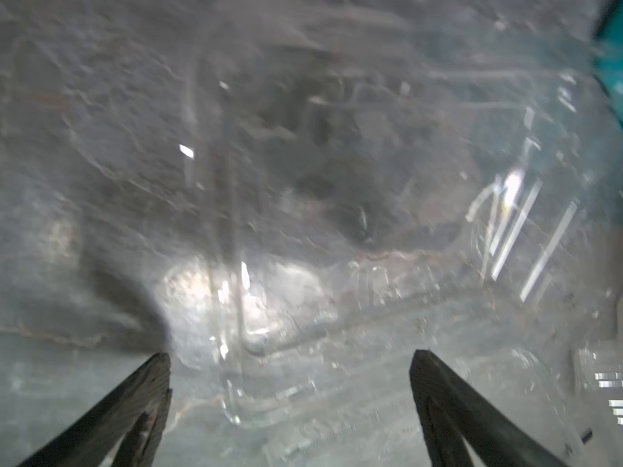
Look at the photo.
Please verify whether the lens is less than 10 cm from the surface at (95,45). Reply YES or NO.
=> YES
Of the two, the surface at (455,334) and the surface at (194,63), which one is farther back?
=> surface at (455,334)
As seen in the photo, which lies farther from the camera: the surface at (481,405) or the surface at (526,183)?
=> surface at (526,183)
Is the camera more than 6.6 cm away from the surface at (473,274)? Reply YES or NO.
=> YES
